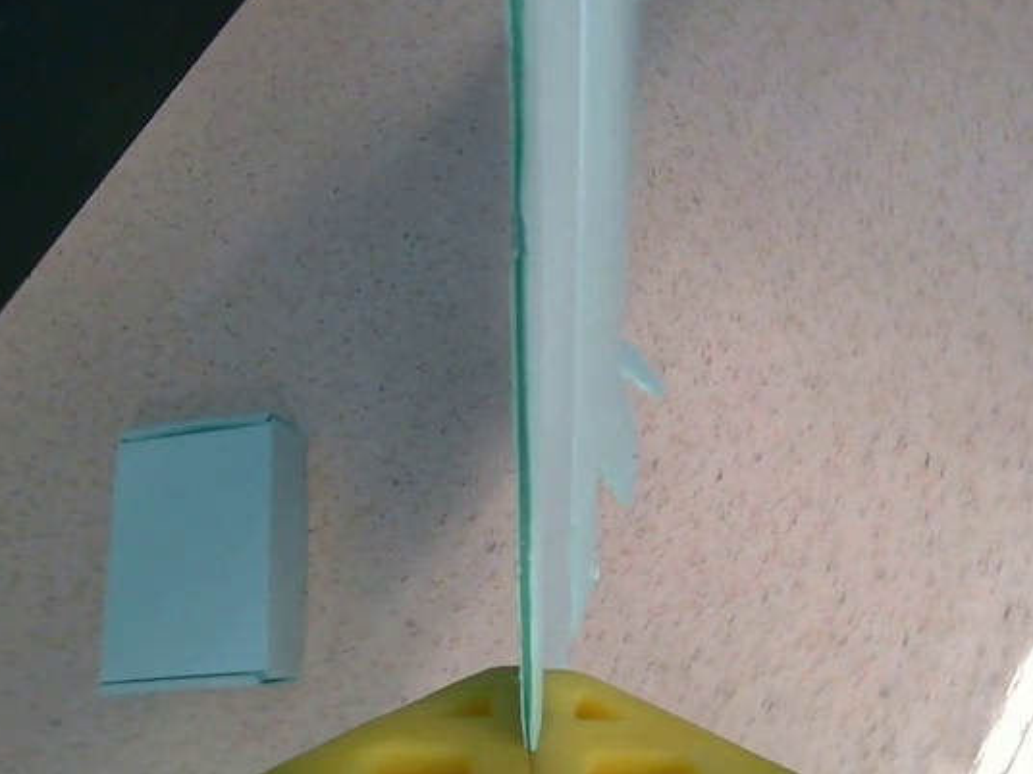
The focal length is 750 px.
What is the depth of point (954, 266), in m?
0.434
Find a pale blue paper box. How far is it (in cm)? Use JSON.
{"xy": [205, 592], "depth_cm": 41.9}
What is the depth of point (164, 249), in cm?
54.6
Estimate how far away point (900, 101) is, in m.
0.470
